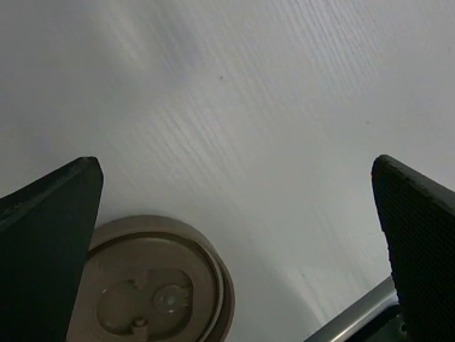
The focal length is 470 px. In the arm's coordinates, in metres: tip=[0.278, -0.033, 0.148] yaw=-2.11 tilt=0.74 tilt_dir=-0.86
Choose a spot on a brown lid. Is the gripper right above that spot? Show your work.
Brown lid: pixel (145, 307)
Going straight down, the gripper lands at: (172, 103)
Offset right in the picture ≈ -0.022 m
Offset up in the picture ≈ -0.129 m
Picture right, in the arm's axes = (cos(yaw), sin(yaw)) = (cos(-2.11), sin(-2.11)) = (-0.513, -0.858)
Picture up, in the arm's axes = (-sin(yaw), cos(yaw)) = (0.858, -0.513)
Move = offset right × picture right + offset up × picture up = -0.022 × (-0.513, -0.858) + (-0.129) × (0.858, -0.513) = (-0.099, 0.085) m
Goal = tip + move = (0.278, -0.033) + (-0.099, 0.085) = (0.179, 0.052) m
Distance to move = √((-0.099)² + 0.085²) = 0.130 m
Lined up (within 0.02 m)? 0.130 ≥ 0.02, so no
